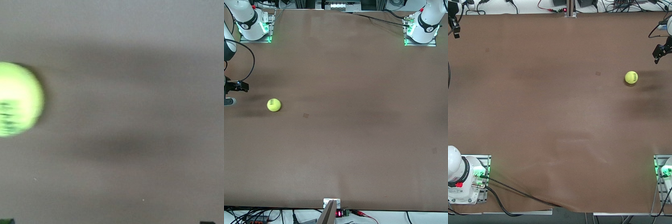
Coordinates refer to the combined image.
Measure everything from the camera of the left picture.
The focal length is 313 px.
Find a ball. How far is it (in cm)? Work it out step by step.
Location: (1, 99)
Opposite edges: (1, 62), (1, 136)
Span in pixels = 136 - 62 = 74 px
Physical span ≈ 7.0 cm
Depth = focal length × physical span / span in pixels = 313 × 7.0 / 74 = 29.6 cm
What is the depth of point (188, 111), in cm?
32.6
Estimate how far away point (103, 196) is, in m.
0.361
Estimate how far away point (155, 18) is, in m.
0.294
